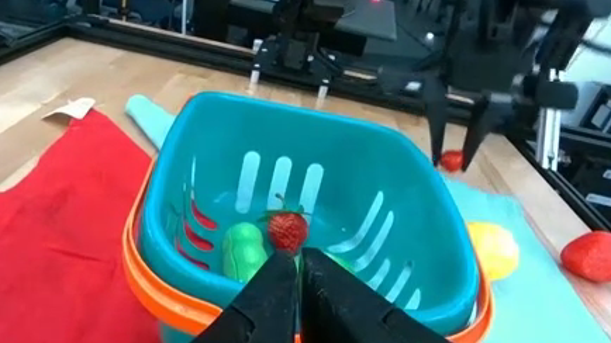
Which horizontal direction does the basket @ (252, 148) take toward the red cloth @ (19, 293) in this image, right or left?
A: left B: right
A
To line up with the gripper, should the strawberry @ (597, 257) travel right or left across the picture?
A: right B: left
B
Does moving the strawberry @ (597, 257) to where the red cloth @ (19, 293) is mean moving it farther from the camera or closer to the camera?
A: closer B: farther
A
With the basket @ (252, 148) as the fixed target, is the strawberry @ (597, 257) moved down or up in the image?
A: down B: up
B
